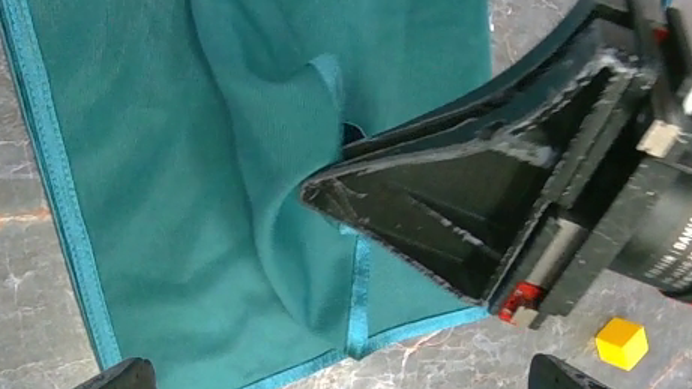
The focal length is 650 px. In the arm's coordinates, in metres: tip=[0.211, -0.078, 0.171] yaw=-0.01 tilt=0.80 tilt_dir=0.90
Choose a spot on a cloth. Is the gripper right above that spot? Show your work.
Cloth: at (215, 41)
Spot straight below the gripper: (138, 241)
Offset right in the image ≈ 0.040 m
Offset up in the image ≈ 0.083 m
Image right, in the arm's axes = (cos(yaw), sin(yaw)) = (cos(-0.01), sin(-0.01)) = (1.000, -0.010)
Image up, in the arm's axes = (-sin(yaw), cos(yaw)) = (0.010, 1.000)
Move = offset right · image right + offset up · image up = 0.040 · (1.000, -0.010) + 0.083 · (0.010, 1.000) = (0.041, 0.083) m
Goal = tip + move = (0.211, -0.078) + (0.041, 0.083) = (0.252, 0.005) m
Distance to move = √(0.041² + 0.083²) = 0.093 m
Lined up (within 0.02 m)? 0.093 ≥ 0.02, so no
